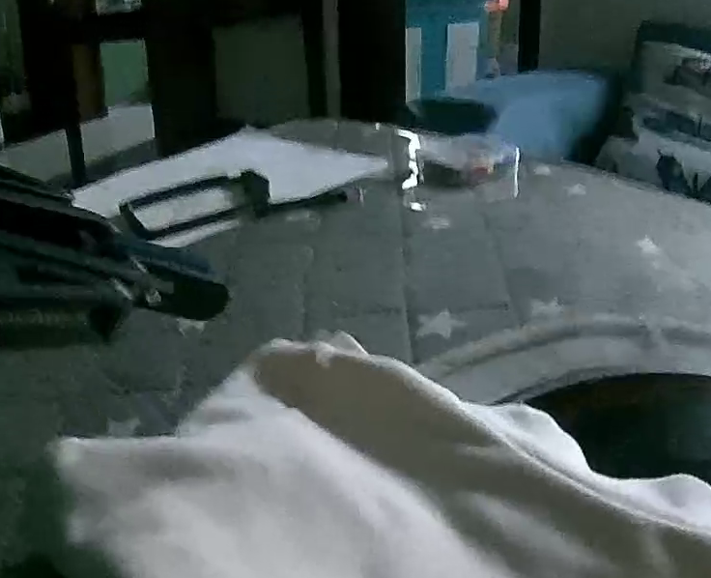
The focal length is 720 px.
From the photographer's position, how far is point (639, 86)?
5.599ft

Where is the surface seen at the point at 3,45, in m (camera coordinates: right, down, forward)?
(-2.254, -1.633, 4.018)

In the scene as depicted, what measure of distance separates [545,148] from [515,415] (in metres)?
1.40

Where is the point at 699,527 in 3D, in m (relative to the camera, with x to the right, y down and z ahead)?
(0.104, 0.070, 0.191)

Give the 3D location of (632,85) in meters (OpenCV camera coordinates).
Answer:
(0.694, -0.557, 1.731)

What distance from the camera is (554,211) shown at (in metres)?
0.50

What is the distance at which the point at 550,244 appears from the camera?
17.61 inches

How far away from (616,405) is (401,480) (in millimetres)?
116

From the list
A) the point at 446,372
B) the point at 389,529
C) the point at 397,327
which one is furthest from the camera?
the point at 397,327

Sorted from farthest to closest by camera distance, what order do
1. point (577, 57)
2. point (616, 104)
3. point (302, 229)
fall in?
point (577, 57), point (616, 104), point (302, 229)

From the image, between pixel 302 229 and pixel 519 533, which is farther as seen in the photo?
pixel 302 229

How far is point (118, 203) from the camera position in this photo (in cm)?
57.5

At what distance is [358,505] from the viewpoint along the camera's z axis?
7.99 inches

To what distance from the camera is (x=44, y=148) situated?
3.92 metres

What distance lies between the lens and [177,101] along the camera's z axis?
10.749 feet

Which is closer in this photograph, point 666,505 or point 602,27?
point 666,505

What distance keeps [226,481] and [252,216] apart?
332 millimetres

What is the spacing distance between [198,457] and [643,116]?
1.67 meters

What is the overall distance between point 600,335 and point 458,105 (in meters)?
1.19

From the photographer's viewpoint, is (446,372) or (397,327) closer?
(446,372)

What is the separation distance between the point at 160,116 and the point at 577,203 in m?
3.16

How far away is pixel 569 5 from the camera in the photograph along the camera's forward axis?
1.99 m

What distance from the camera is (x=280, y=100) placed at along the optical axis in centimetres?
297.9
